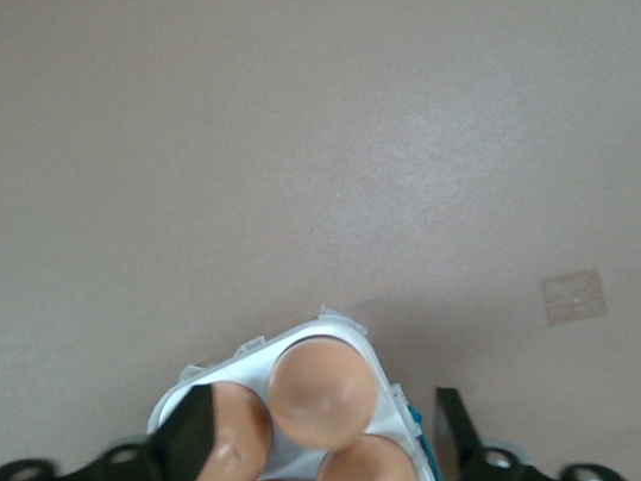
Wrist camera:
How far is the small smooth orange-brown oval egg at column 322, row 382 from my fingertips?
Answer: Close to 0.8 centimetres.
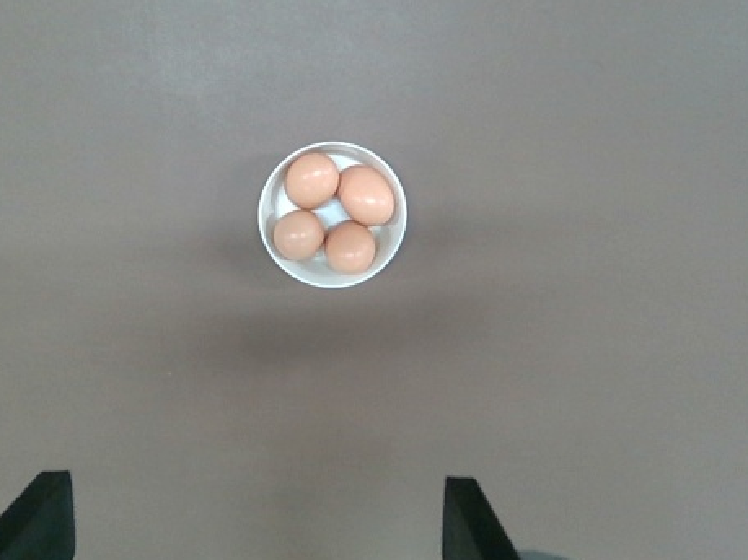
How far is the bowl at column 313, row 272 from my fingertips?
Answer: Close to 36.4 centimetres.
